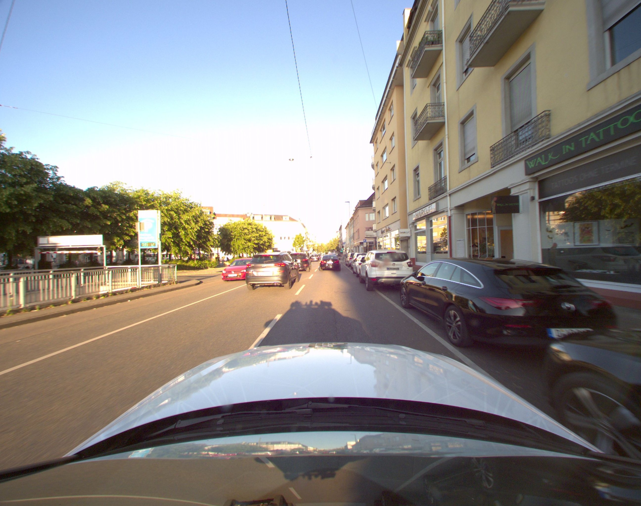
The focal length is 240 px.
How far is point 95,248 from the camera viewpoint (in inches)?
667

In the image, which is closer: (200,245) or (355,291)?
(355,291)

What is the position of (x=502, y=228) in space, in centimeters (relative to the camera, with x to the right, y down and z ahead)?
(848, -109, 1144)

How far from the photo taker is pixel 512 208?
8133mm

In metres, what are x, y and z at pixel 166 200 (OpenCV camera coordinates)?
(-15.96, -5.06, 24.17)

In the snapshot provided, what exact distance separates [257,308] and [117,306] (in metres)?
5.24

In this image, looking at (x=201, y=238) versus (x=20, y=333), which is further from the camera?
(x=201, y=238)

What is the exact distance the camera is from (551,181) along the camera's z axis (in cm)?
717

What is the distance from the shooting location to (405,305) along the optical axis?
6.52 metres

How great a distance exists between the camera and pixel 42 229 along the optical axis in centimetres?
1452

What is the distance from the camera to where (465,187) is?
37.3 ft

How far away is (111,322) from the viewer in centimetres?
593

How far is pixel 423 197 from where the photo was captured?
16502 mm

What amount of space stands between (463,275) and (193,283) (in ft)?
47.2

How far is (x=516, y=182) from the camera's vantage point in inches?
325

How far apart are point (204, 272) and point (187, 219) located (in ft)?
22.1

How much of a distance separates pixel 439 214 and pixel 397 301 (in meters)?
9.16

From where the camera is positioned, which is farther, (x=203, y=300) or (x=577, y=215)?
(x=577, y=215)

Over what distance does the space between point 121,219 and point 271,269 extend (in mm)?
16918

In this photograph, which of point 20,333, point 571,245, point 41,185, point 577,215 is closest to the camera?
point 20,333

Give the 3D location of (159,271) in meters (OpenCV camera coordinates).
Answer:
(-8.56, 1.03, 12.39)

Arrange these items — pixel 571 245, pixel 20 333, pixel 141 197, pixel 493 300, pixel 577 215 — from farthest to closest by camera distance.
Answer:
pixel 141 197 → pixel 577 215 → pixel 571 245 → pixel 20 333 → pixel 493 300

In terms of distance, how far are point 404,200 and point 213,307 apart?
19264mm
